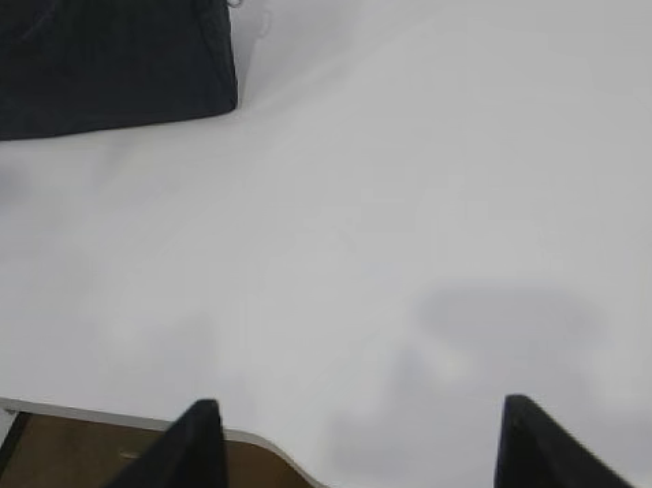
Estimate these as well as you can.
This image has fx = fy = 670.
- Would you say the bag at pixel x=15, y=69 is left or right of the gripper? Return JSON.
- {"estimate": "left"}
- What's the forward offset of the bag at pixel x=15, y=69 from the fingertips along the tool axis in centimetres? Return JSON.
- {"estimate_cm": 38.6}
